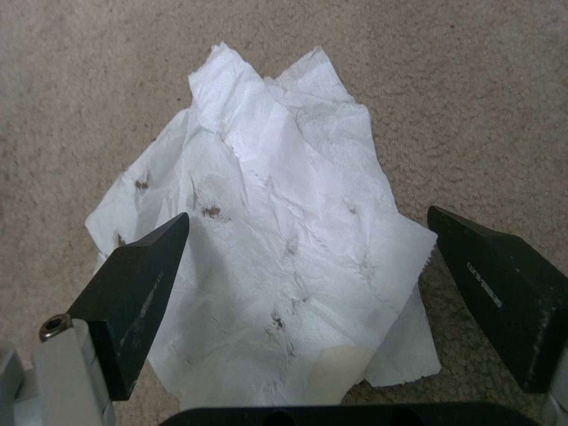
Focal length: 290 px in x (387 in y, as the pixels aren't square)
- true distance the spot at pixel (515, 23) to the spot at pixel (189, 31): 176mm
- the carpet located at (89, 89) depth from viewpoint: 170mm
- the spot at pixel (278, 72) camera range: 156mm
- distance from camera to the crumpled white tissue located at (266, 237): 130mm
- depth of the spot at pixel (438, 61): 147mm
